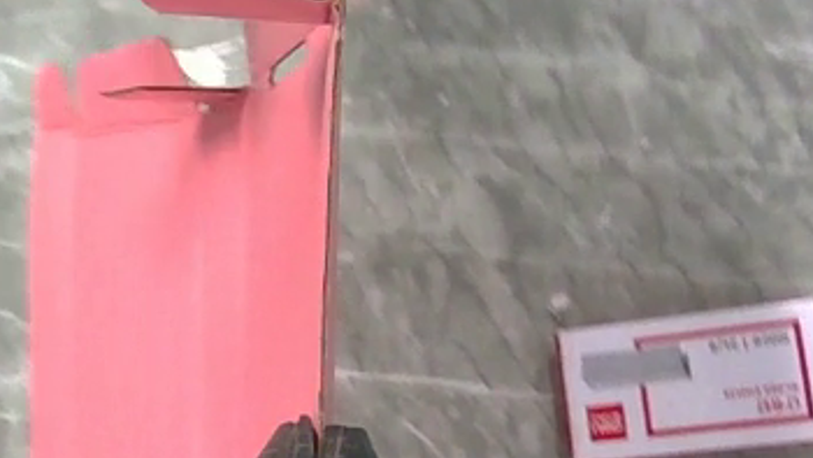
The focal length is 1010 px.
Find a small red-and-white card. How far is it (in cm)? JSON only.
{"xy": [704, 380], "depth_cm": 26.9}
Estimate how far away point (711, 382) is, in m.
0.269
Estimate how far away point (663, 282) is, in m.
0.292
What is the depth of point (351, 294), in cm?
31.7
